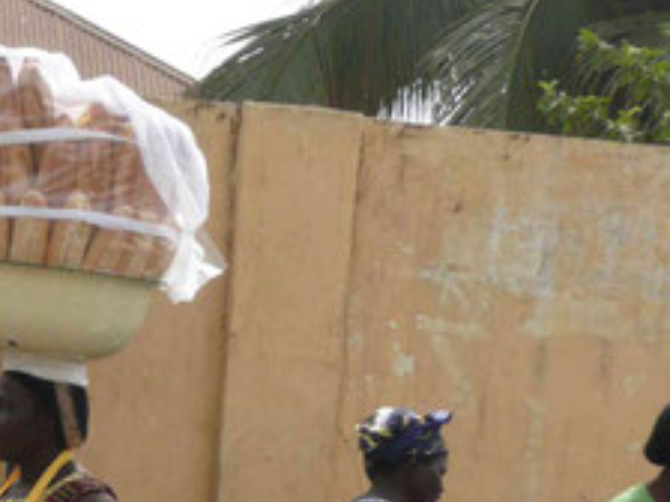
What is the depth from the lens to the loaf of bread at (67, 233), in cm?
556.2
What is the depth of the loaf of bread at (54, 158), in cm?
561.3
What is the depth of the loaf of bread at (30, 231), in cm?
557.4
